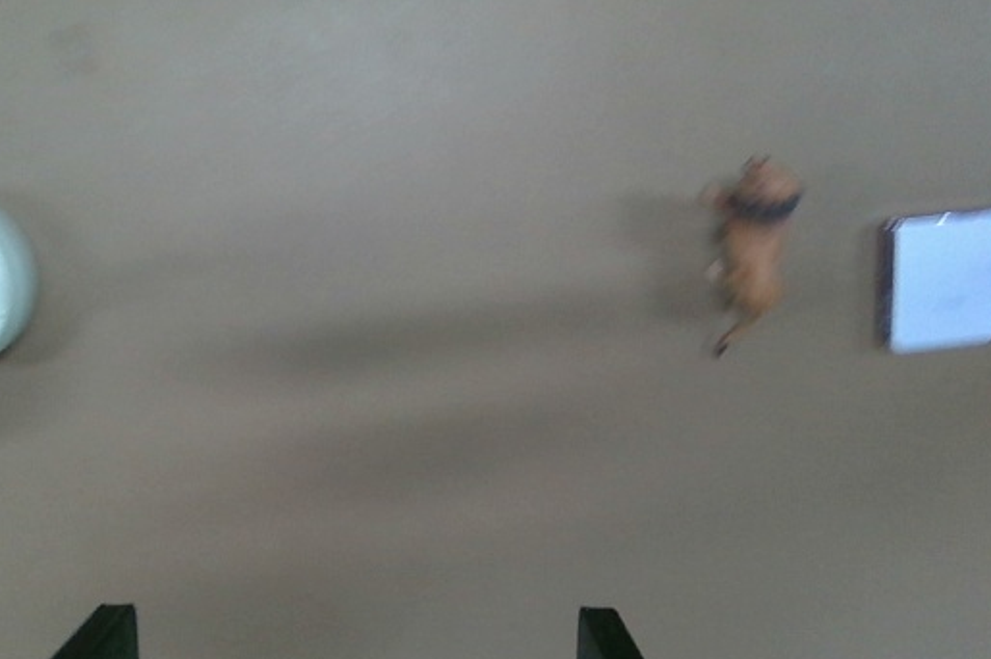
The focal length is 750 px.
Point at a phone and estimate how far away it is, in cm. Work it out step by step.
Pixel: (945, 278)
Opposite edges: (942, 212), (942, 349)
Span in the image = 349 - 212 = 137 px
Real span ≈ 9.3 cm
Depth = focal length × real span / span in the image = 750 × 9.3 / 137 = 50.9 cm
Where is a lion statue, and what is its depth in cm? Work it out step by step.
Pixel: (754, 247)
Opposite edges: (750, 159), (760, 316)
Span in the image = √((760 - 750)² + (316 - 159)²) = 157 px
Real span ≈ 10.0 cm
Depth = focal length × real span / span in the image = 750 × 10.0 / 157 = 47.8 cm
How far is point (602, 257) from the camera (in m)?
0.489
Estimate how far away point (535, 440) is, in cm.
51.5
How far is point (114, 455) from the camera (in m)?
0.510
